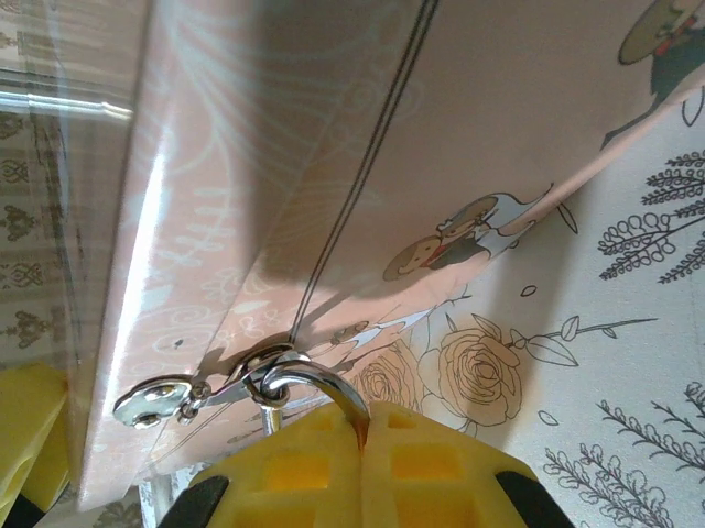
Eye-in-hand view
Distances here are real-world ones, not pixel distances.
The direct distance between the spot at pixel (670, 94) and the spot at pixel (607, 459) works out to 7 centimeters.
As far as I can tell, the spot at pixel (680, 318) is 8 centimeters from the camera.
The real-world distance between the pink box near (332, 133) and the metal hasp near (165, 399) is approximately 6 centimeters.
The metal hasp near (165, 399) sits 8 centimeters from the camera.
When the pink box near (332, 133) and the spot at pixel (289, 321) are compared by distance to the camera, the closer is the pink box near (332, 133).
